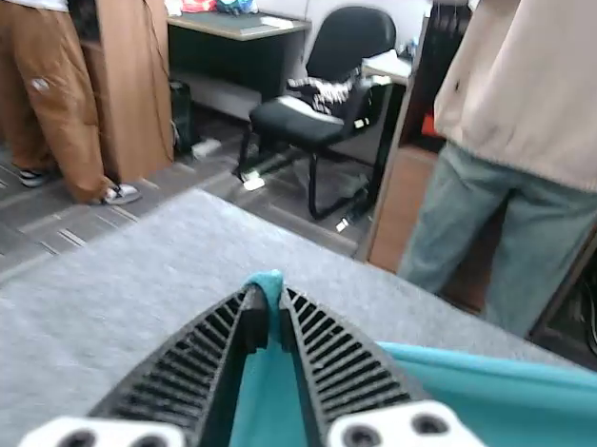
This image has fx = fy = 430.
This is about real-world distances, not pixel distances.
**Say how far point <220, 190> is from point <147, 165>.**
37 cm

**Depth of point <472, 235> minus depth of point <88, 398>?**
63 cm

**Now determine: point <65, 76> or point <142, 214>, which is farther from the camera?**
Point <142, 214>

**Point <18, 106> is how far from the camera?**
175 cm

**distance from camera to point <220, 190>?**
210 cm

**What's the depth of point <147, 165> in this frame?**
208 cm

